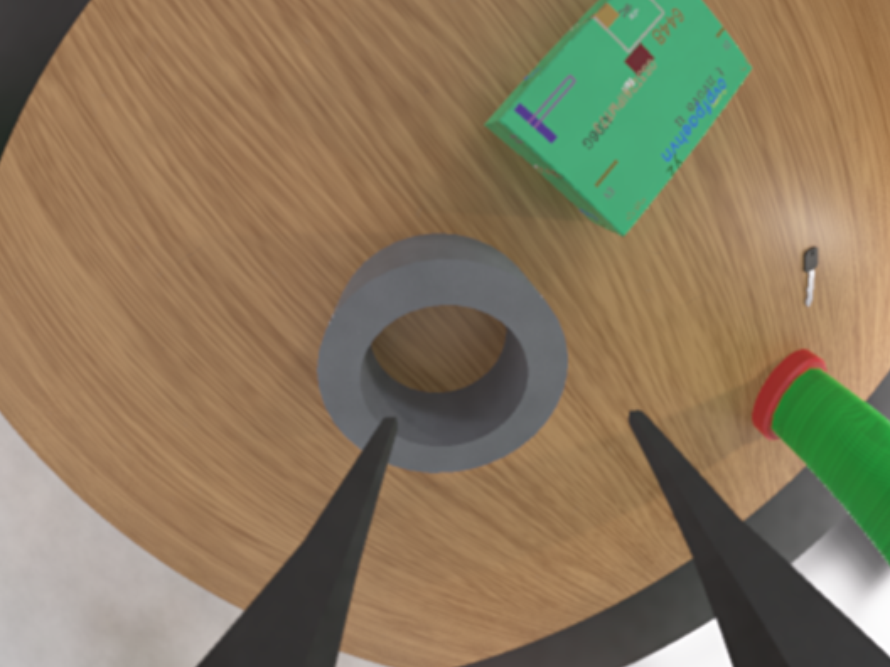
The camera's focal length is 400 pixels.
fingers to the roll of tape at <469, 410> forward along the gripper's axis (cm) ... 8.0
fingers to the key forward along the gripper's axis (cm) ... 13.6
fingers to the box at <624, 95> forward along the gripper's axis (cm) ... 6.3
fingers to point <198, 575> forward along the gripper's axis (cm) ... 7.8
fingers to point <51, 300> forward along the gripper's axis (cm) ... 5.1
